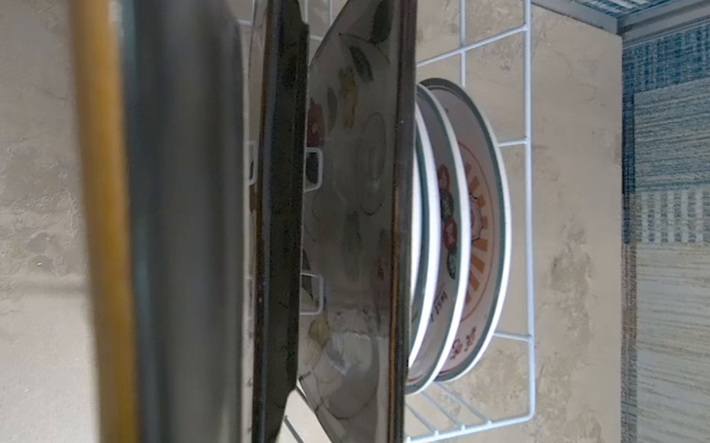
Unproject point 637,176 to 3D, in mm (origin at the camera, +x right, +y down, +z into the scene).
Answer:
(370, -59, 802)

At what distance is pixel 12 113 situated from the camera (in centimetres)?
26.1

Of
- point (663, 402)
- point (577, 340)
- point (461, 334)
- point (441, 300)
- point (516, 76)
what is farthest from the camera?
point (663, 402)

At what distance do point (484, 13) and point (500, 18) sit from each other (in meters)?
0.026

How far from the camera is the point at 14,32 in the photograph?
26.3 cm

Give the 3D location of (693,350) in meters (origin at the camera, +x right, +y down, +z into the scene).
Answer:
(0.400, 0.152, 0.749)

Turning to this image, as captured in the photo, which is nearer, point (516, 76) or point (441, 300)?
point (441, 300)

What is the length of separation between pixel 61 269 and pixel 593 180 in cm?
65.1

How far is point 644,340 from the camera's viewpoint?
2.581 ft

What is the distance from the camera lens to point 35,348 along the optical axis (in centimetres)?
26.9

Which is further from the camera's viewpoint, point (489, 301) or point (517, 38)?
point (517, 38)

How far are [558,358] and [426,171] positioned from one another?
1.603 ft

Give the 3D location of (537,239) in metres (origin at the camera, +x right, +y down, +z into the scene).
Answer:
(0.197, 0.019, 0.634)

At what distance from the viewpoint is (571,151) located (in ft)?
2.231

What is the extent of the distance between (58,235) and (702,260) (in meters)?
0.772

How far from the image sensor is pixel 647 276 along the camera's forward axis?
0.787 meters

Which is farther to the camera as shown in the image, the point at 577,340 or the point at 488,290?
the point at 577,340

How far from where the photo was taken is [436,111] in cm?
27.9

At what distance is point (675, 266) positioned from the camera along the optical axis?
766 millimetres

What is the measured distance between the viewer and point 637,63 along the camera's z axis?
2.654 feet

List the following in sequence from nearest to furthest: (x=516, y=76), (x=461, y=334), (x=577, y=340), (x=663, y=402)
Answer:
1. (x=461, y=334)
2. (x=516, y=76)
3. (x=577, y=340)
4. (x=663, y=402)

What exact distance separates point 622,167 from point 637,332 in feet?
0.712

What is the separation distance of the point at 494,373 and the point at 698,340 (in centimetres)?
31.1
